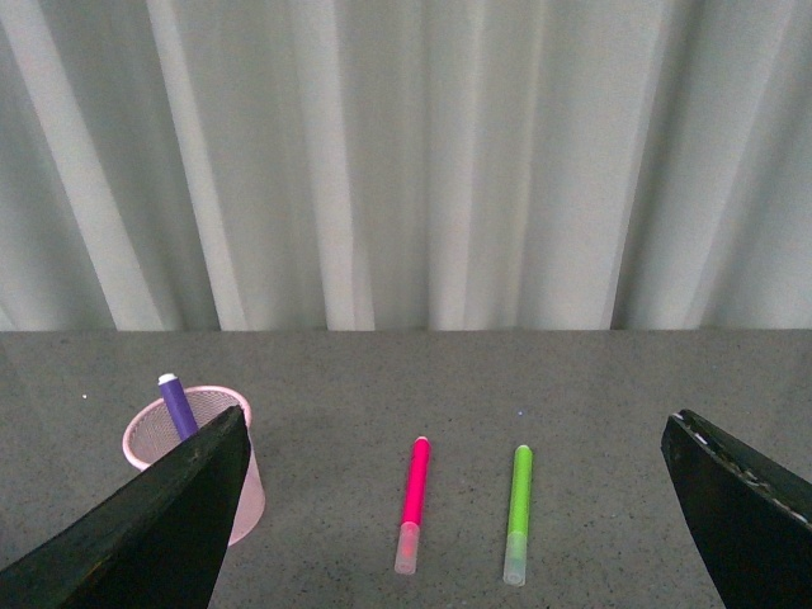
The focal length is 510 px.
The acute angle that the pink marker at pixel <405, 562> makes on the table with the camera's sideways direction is 82 degrees.
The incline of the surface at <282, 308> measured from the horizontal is 88 degrees.
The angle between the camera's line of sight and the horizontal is 29 degrees.
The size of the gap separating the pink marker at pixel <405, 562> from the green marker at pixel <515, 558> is 0.064m.
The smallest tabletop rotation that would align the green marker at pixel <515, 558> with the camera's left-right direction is 76 degrees.
